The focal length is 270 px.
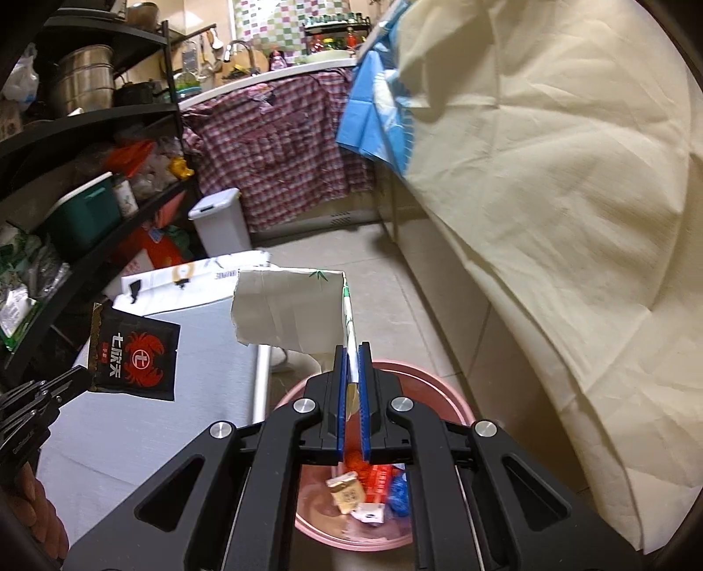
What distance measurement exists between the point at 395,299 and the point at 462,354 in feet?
1.300

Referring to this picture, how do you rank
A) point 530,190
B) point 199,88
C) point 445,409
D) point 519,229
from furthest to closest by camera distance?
1. point 199,88
2. point 445,409
3. point 519,229
4. point 530,190

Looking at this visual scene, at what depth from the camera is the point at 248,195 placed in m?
1.121

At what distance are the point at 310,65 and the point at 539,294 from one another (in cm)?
119.5

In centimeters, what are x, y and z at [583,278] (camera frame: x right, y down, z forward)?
(15.0, -0.6, 12.6)

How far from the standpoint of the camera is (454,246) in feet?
1.062

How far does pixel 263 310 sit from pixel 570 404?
22.5cm

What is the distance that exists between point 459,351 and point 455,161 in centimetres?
38.9

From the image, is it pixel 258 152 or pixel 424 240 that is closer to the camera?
pixel 424 240

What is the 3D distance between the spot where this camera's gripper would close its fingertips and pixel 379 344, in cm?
63.4

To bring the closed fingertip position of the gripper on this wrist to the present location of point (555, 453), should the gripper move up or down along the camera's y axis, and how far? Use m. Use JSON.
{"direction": "down", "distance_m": 0.155}

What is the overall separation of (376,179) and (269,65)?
3.461 ft

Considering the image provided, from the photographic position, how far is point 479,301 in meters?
0.402

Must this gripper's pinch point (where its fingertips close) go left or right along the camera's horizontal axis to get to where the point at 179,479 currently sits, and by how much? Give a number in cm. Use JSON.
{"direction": "left", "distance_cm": 4.1}

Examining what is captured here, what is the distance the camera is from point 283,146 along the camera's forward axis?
1.032 metres

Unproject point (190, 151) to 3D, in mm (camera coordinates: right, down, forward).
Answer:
(-711, -603, 925)

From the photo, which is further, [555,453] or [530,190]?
[555,453]

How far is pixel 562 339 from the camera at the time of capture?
0.141 metres

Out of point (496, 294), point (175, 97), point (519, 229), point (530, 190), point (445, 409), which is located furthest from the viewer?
point (175, 97)

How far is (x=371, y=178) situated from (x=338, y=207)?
0.775ft

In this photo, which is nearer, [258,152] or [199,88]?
[258,152]

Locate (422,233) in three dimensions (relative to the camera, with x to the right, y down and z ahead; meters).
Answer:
(0.176, -0.135, 0.642)

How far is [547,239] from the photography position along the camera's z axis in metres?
0.158

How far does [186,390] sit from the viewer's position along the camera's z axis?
30.0 cm

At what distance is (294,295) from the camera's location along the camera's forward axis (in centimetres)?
17.6

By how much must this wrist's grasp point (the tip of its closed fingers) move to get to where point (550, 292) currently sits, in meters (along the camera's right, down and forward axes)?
(0.144, -0.033, 0.029)

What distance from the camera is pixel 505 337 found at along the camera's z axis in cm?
32.9
